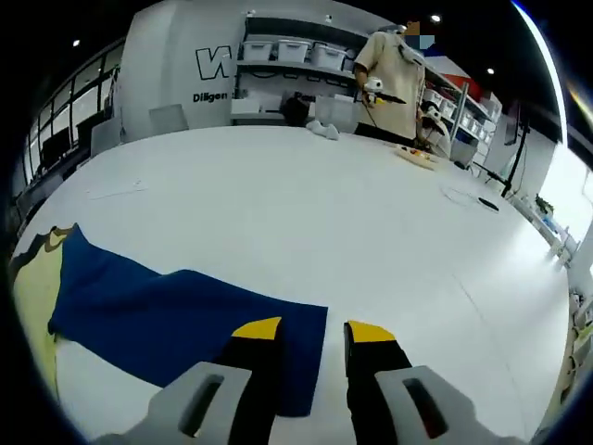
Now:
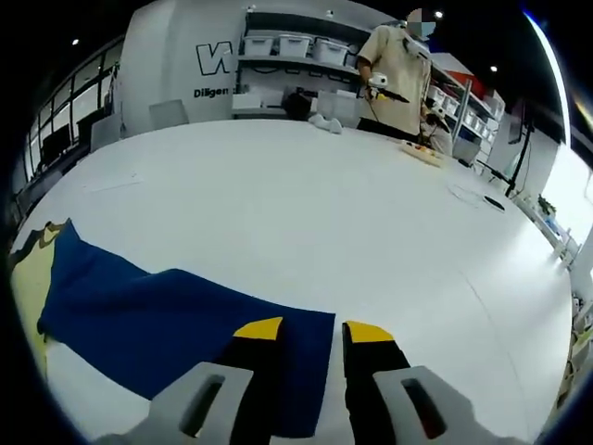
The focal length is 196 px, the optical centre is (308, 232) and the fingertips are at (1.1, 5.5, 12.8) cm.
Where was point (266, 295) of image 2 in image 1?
[269, 291]
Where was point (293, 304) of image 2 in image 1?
[294, 299]
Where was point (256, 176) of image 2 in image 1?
[257, 183]
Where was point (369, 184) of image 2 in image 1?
[363, 189]
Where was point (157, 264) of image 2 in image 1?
[167, 265]
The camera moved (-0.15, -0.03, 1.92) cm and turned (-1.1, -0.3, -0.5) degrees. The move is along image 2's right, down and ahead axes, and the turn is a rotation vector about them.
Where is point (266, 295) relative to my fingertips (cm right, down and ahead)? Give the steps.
Match in image 1: (269, 291)
Lens distortion: small
Corrected for the turn = (269, 291) rotated by (1.1, 0.3, 0.5) degrees = (270, 287)
Shift in y = 287 − 295 = -8 px, too small to triangulate
Depth by eye ≈ 13.7 cm
Right of the camera ≈ -3.1 cm
Down from the camera ≈ 4.6 cm
Offset = (right, down, depth) − fingertips = (-3.1, 4.6, 13.7) − (1.1, 5.5, 12.8) = (-4.2, -0.9, 0.9) cm
Is that point where the fingertips would close? maybe
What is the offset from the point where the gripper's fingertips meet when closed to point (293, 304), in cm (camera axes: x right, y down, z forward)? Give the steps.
Match in image 1: (294, 299)
Lens distortion: small
Corrected for the turn = (294, 299) rotated by (1.1, 0.3, 0.5) degrees = (295, 295)
Shift in y = 295 − 304 = -9 px, too small to triangulate
Depth by eye ≈ 13.4 cm
Right of the camera ≈ -1.1 cm
Down from the camera ≈ 5.1 cm
Offset = (right, down, depth) − fingertips = (-1.1, 5.1, 13.4) − (1.1, 5.5, 12.8) = (-2.2, -0.4, 0.6) cm
Is that point where the fingertips would close? maybe
